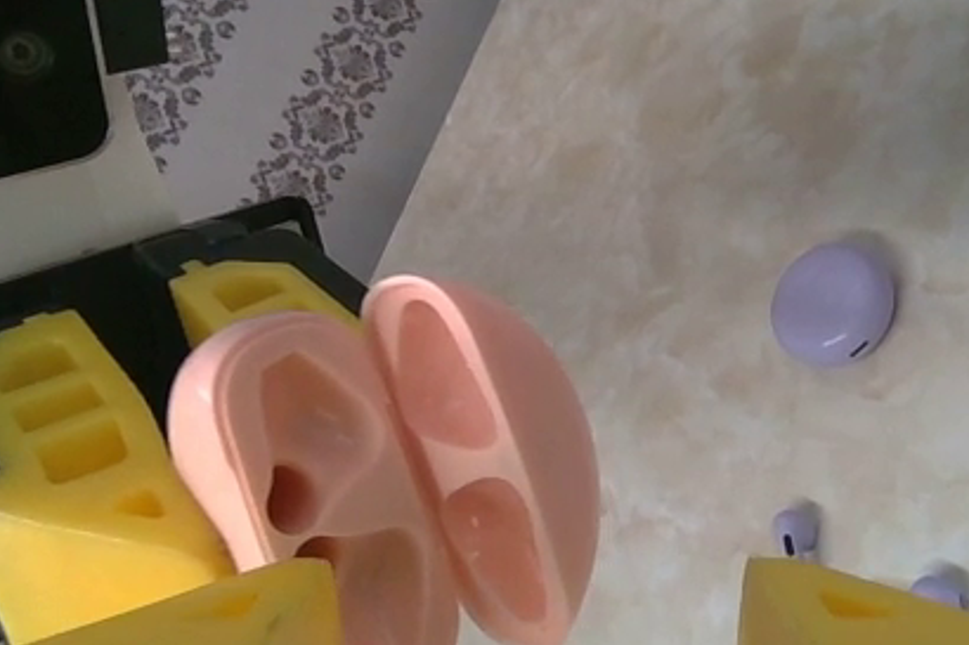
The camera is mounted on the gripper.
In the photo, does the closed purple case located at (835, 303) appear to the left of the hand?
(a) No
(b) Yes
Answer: (a) No
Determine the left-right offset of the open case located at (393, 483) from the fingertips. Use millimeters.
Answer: 18 mm left
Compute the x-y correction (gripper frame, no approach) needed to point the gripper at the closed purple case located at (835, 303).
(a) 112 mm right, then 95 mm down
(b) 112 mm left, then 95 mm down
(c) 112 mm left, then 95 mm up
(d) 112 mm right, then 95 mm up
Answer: (a) 112 mm right, then 95 mm down
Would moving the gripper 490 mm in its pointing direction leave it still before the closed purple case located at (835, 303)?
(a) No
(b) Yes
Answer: (a) No
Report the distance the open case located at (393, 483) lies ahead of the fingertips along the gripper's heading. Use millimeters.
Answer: 21 mm
